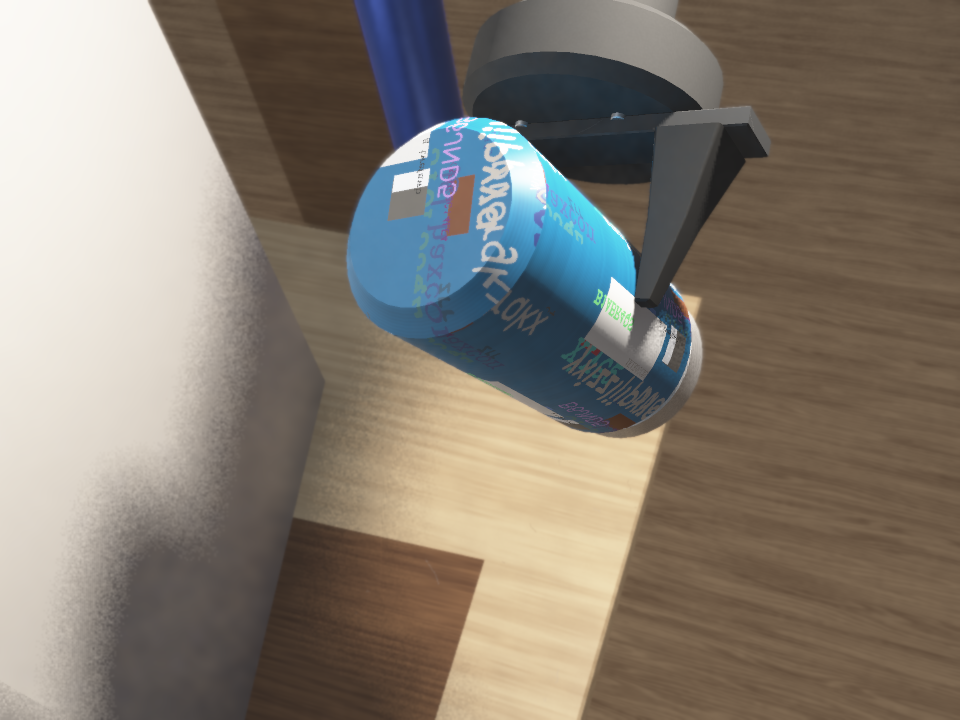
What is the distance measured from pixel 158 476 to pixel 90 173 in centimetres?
15.7

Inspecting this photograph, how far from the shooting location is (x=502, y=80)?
0.28 m

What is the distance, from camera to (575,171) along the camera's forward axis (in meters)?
0.33

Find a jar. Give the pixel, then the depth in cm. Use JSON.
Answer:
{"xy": [518, 282], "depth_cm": 22.7}

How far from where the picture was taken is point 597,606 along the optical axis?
610 mm

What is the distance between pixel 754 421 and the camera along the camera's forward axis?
5.707ft

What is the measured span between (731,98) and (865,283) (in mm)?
621

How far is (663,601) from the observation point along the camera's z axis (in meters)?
1.56

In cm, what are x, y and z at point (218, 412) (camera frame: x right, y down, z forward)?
(-15.4, 3.1, 55.9)

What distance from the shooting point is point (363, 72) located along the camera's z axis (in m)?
1.75

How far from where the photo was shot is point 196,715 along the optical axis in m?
0.53

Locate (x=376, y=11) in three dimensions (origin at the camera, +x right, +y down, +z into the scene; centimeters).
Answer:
(-5.7, -19.3, 52.7)

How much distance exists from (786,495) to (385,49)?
131.0cm

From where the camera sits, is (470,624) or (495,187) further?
(470,624)

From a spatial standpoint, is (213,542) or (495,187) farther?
(213,542)

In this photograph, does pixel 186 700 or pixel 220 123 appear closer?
pixel 186 700

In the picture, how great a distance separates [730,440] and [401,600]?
120.4 centimetres

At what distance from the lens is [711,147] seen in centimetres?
26.5
